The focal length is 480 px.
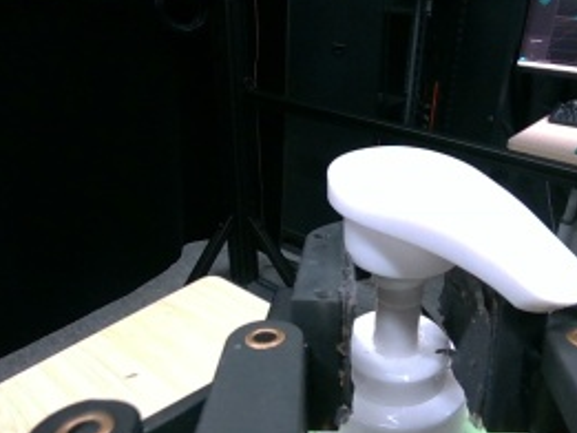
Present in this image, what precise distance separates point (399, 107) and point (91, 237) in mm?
1268

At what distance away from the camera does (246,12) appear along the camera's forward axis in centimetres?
144.9

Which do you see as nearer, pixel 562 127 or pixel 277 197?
pixel 562 127

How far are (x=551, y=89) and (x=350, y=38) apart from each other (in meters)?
0.79

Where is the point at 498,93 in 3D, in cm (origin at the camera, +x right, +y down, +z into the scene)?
(70.6, -41.5, 154.7)

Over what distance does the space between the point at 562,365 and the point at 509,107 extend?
165.0cm

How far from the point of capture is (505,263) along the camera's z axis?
70 millimetres

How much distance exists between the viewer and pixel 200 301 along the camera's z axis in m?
0.77

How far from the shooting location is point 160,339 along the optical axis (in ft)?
2.27

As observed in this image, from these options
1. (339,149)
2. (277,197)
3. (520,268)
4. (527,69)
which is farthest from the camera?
(277,197)

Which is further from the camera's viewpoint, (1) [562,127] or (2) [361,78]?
(2) [361,78]

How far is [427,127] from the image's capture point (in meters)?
1.97

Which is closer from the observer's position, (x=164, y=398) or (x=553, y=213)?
(x=164, y=398)

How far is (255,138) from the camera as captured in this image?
1635mm

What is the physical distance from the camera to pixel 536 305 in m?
0.07

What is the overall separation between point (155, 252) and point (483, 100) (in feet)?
4.18

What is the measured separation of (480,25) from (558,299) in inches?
71.89

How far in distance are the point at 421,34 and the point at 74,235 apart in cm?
141.2

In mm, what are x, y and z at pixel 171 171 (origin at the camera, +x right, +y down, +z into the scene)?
(-388, -152, 1709)

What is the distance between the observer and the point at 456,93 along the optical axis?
5.927 ft

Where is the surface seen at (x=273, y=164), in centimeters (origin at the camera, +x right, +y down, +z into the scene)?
(-5.1, -19.3, 183.4)

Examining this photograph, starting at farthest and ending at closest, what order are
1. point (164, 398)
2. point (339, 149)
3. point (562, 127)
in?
point (339, 149) > point (562, 127) > point (164, 398)

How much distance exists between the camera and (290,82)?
1.73 meters
